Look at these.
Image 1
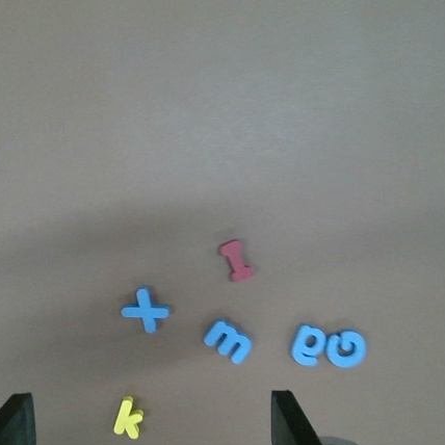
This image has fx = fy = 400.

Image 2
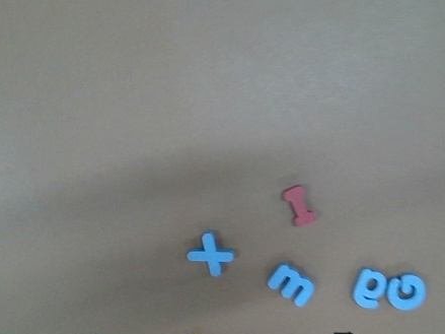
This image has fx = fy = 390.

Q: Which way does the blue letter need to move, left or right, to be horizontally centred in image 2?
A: left
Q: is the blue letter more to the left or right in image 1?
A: right
